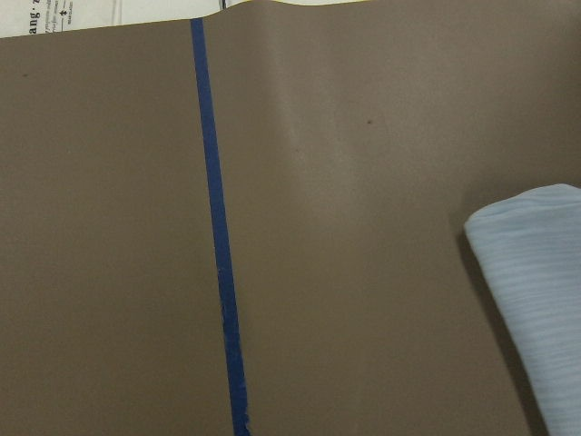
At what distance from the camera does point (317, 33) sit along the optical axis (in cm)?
34.6

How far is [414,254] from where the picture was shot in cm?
28.6

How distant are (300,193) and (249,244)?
5.2cm

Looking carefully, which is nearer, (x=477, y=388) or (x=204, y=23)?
(x=477, y=388)

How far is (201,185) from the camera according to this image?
29.9 centimetres

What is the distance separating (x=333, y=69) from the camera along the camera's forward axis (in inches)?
13.19

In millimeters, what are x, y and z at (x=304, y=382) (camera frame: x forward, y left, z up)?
(258, -8, -99)

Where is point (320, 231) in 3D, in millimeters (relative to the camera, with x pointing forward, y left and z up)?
(290, -21, -7)

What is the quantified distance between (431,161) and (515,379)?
0.155 m

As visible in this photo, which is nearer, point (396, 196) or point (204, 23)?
point (396, 196)

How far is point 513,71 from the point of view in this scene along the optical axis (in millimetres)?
340

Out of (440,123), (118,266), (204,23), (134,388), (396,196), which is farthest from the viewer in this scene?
(204,23)

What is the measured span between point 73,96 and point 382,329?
281 mm

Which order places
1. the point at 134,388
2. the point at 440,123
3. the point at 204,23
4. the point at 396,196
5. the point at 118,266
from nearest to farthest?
the point at 134,388, the point at 118,266, the point at 396,196, the point at 440,123, the point at 204,23

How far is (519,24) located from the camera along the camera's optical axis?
0.356 metres

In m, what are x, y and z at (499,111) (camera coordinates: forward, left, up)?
(0.327, -0.162, 0.085)

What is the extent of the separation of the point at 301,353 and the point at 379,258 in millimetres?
81

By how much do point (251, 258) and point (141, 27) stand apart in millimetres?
214

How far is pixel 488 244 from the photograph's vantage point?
289 mm

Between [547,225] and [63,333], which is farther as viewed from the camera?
[547,225]

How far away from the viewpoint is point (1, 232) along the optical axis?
0.928ft

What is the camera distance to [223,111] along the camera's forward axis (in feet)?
1.047

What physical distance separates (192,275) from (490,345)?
0.196 m
